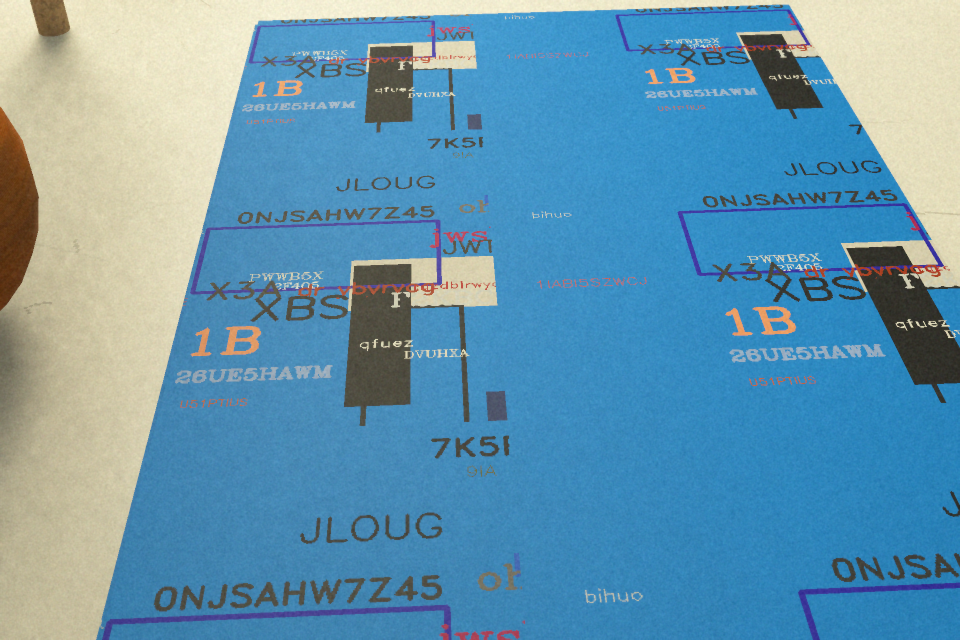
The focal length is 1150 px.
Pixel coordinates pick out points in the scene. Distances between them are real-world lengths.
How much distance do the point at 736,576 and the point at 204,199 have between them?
0.506 feet

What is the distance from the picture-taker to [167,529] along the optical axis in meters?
0.164

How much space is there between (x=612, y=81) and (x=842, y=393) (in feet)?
0.365

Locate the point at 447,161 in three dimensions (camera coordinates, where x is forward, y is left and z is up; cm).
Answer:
(24.2, 0.7, 3.3)

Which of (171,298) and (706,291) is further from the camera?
(171,298)

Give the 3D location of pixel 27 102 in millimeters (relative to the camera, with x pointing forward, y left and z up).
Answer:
(296, 116, 56)

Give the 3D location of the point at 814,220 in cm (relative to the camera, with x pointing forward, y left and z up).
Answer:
(22.3, -6.5, 1.9)

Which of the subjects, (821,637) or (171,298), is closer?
(821,637)

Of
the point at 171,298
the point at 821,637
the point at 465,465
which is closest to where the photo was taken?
the point at 821,637

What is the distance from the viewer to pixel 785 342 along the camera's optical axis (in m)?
0.194

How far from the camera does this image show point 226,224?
0.224 m

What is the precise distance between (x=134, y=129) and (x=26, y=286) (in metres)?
0.064

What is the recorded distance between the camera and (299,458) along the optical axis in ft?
0.573

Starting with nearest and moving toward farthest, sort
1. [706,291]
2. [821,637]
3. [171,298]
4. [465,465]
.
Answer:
[821,637], [465,465], [706,291], [171,298]

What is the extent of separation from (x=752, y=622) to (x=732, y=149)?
122 millimetres

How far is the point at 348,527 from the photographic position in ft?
0.538

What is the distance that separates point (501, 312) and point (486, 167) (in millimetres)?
49

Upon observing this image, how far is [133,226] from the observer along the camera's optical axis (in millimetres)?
251

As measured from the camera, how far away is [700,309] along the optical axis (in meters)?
0.202

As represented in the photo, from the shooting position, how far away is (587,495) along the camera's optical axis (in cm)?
16.8

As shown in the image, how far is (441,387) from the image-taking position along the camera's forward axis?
18.7cm

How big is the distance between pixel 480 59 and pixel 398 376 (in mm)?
116

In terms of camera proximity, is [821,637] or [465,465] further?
[465,465]
